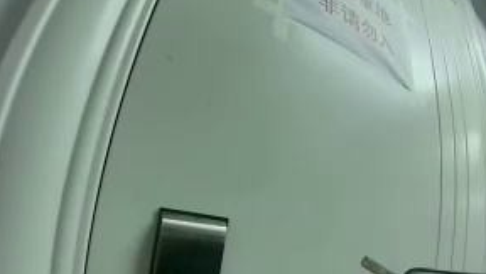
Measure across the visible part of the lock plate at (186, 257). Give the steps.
Physical span ≈ 6.5 cm
Opposite edges: (152, 258), (221, 268)
Span in pixels = √((221 - 152)² + (268 - 258)²) = 70 px
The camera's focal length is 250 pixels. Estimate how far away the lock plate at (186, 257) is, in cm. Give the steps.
Distance from the camera = focal length · physical span / span in pixels = 250 · 6.5 / 70 = 23.2 cm
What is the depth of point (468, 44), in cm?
64.6
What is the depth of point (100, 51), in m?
0.21
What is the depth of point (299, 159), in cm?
30.2
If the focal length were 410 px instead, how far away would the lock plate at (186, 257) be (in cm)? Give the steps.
Distance from the camera = focal length · physical span / span in pixels = 410 · 6.5 / 70 = 38.1 cm
